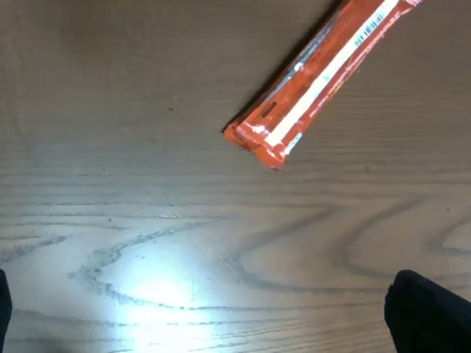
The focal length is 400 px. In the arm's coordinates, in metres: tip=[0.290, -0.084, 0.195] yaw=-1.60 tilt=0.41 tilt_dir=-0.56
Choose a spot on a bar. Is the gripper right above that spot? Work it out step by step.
Bar: at (323, 64)
Going straight down, the gripper lands at: (134, 168)
Error right in the image ~ 0.139 m
Error up in the image ~ 0.079 m
Image right, in the arm's axes = (cos(yaw), sin(yaw)) = (cos(-1.60), sin(-1.60)) = (-0.029, -1.000)
Image up, in the arm's axes = (-sin(yaw), cos(yaw)) = (1.000, -0.029)
Move = error right * image right + error up * image up = 0.139 * (-0.029, -1.000) + 0.079 * (1.000, -0.029) = (0.075, -0.141) m
New position = tip + move = (0.290, -0.084) + (0.075, -0.141) = (0.365, -0.225) m
Length of the move = sqrt(0.075**2 + (-0.141)**2) = 0.160 m
Lined up (within 0.02 m)? 0.160 >= 0.02, so no
